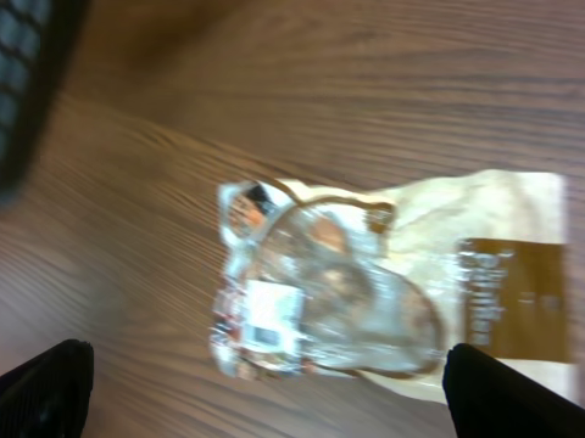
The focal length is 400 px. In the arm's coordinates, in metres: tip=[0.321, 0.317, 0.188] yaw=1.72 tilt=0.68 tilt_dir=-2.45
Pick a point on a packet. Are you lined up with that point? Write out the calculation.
Packet: at (380, 275)
Going straight down, the gripper lands at: (381, 304)
Offset right in the image ≈ 0.000 m
Offset up in the image ≈ 0.020 m
Image right, in the arm's axes = (cos(yaw), sin(yaw)) = (cos(1.72), sin(1.72)) = (-0.149, 0.989)
Image up, in the arm's axes = (-sin(yaw), cos(yaw)) = (-0.989, -0.149)
Move = offset right × image right + offset up × image up = 0.000 × (-0.149, 0.989) + 0.020 × (-0.989, -0.149) = (-0.020, -0.003) m
Target = tip + move = (0.321, 0.317) + (-0.020, -0.003) = (0.301, 0.314) m
Distance to move = √((-0.020)² + (-0.003)²) = 0.02022 m
Lined up (within 0.02 m)? 0.02022 ≥ 0.02, so no
